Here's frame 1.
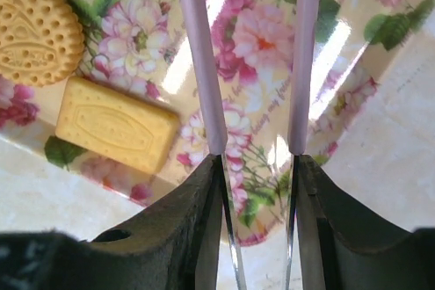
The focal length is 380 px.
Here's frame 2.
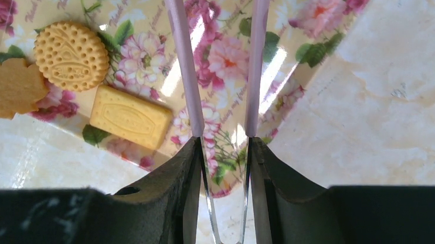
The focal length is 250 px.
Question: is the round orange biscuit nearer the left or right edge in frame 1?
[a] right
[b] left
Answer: [b]

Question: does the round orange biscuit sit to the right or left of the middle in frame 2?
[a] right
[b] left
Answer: [b]

